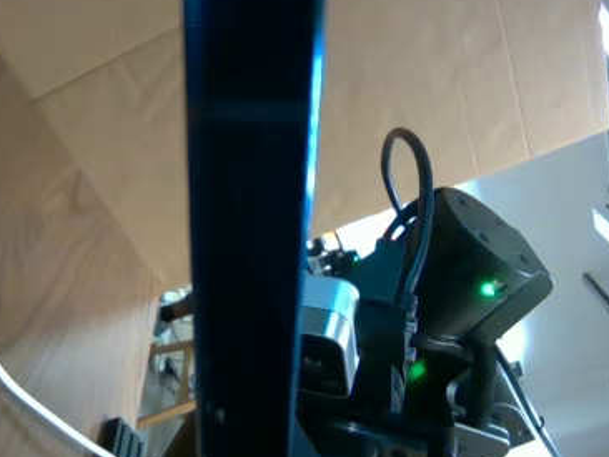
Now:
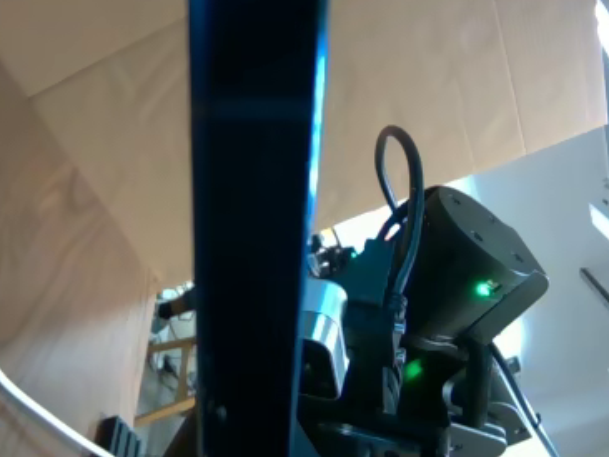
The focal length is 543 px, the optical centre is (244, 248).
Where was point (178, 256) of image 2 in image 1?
[180, 258]
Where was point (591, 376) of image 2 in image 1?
[594, 381]
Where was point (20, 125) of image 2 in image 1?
[25, 127]
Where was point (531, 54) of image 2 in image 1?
[535, 58]
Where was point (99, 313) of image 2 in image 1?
[102, 314]
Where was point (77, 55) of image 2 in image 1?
[82, 58]
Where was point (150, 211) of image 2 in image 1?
[154, 214]
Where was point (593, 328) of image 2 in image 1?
[595, 333]
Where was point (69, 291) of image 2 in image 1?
[72, 293]
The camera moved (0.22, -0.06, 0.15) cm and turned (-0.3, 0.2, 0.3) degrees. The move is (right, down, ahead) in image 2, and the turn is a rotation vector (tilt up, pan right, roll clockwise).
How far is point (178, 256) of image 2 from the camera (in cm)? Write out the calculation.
In image 1: (180, 258)
Lens distortion: small
Without the rotation = (180, 258) rotated by (0.3, -0.2, -0.3) degrees = (178, 255)
Shift in y = 255 - 256 = -1 px, too small to triangulate
Depth by eye: about 98.4 cm
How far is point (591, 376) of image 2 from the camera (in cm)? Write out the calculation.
In image 1: (594, 381)
Lens distortion: small
Without the rotation = (594, 381) rotated by (0.3, -0.2, -0.3) degrees = (592, 376)
Shift in x = 592 - 591 = 1 px, too small to triangulate
Depth by eye: about 447.9 cm
